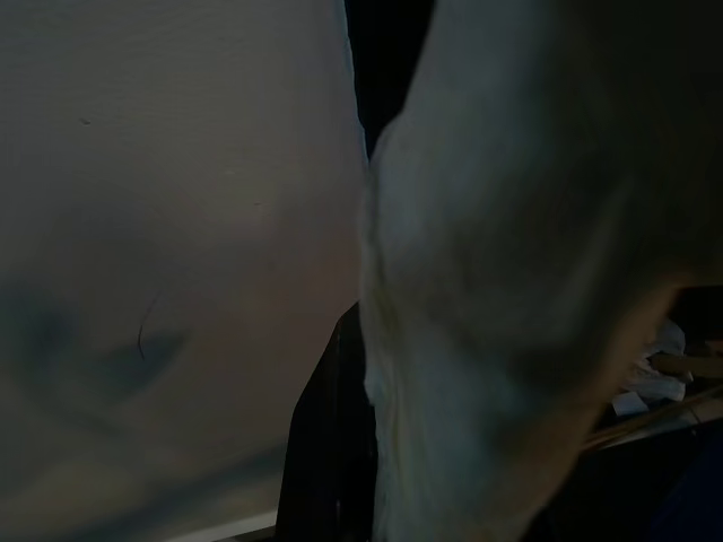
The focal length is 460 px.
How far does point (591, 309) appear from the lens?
6.5 centimetres

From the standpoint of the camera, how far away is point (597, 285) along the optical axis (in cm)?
6.4

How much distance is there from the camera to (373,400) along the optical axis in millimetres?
73

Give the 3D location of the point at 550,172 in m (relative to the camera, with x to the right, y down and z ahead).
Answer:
(0.025, -0.013, 0.062)

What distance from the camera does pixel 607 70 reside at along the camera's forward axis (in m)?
0.06

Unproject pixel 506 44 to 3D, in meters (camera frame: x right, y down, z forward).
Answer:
(0.018, -0.030, 0.060)

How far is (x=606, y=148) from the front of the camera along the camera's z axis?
0.200 feet

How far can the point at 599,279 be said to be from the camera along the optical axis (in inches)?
2.53

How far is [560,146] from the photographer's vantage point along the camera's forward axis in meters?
0.06

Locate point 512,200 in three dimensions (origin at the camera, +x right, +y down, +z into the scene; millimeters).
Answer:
(20, -10, 63)

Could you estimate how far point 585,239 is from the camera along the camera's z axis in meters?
0.06

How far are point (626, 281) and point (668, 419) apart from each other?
0.96 meters

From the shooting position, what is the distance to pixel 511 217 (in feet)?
0.21
